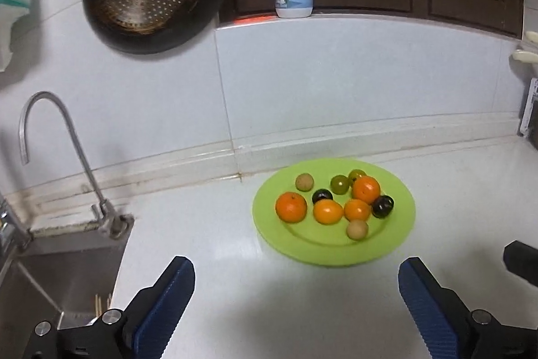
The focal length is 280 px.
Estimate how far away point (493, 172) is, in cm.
43.0
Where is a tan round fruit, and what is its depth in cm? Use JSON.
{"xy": [358, 229], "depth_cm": 31.5}
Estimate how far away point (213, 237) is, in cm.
35.0
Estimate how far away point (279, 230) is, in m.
0.336
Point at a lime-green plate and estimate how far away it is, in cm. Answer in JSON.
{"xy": [313, 243], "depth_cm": 32.4}
